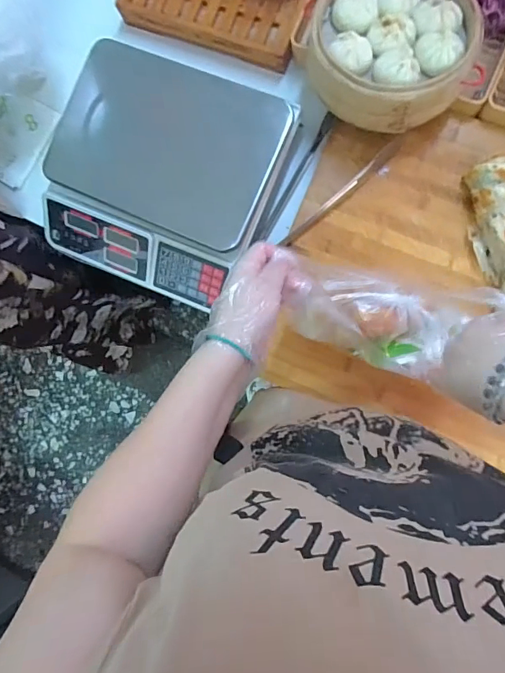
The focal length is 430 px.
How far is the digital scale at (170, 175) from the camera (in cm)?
64.8
